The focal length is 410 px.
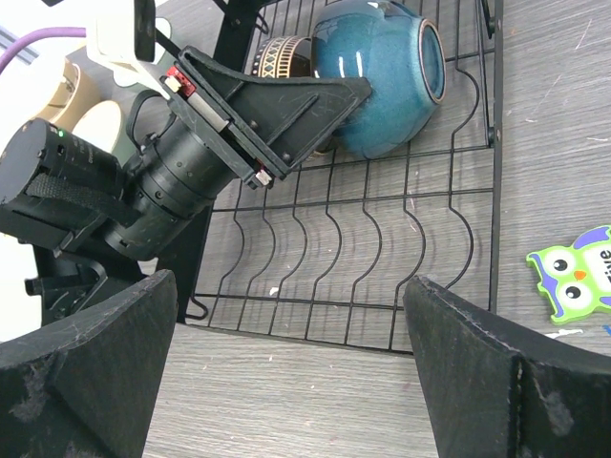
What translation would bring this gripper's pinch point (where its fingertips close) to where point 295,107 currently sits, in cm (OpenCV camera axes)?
(-0.1, -9.8, 11.7)

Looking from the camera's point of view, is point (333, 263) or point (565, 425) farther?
point (333, 263)

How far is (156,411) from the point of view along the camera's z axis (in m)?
0.418

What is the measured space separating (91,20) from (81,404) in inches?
9.42

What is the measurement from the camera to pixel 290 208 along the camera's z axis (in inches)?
16.39

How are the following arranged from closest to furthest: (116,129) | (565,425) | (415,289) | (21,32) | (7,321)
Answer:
(565,425) < (415,289) < (7,321) < (116,129) < (21,32)

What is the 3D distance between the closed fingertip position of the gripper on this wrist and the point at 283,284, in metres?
0.243

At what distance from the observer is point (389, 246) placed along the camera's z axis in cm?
35.0

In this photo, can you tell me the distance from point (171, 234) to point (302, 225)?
0.142 metres

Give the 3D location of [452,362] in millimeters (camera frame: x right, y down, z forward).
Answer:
(38, 34, 106)

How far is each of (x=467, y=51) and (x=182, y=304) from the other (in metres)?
0.357

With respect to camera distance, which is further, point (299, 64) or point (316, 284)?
point (316, 284)

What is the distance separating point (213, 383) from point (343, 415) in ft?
0.453

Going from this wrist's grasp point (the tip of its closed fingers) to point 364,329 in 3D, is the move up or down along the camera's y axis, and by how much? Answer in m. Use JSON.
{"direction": "down", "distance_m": 0.062}

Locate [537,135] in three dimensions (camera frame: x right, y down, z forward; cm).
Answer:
(18.0, -7.2, 32.3)

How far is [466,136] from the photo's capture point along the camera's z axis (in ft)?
1.139

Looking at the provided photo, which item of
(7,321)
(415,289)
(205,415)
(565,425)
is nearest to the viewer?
(565,425)

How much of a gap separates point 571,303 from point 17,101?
777 mm

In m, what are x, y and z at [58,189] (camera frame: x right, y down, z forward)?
(-0.141, -0.023, 0.233)

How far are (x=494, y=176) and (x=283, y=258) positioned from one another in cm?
19.8

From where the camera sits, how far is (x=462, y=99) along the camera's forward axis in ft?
1.181

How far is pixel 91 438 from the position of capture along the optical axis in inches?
3.39

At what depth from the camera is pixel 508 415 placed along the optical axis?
0.256 feet

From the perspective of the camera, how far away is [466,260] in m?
0.315

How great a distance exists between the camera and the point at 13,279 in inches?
10.46

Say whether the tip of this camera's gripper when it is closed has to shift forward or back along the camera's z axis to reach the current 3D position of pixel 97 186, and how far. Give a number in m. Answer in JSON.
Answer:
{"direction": "forward", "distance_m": 0.103}

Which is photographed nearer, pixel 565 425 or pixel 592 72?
pixel 565 425
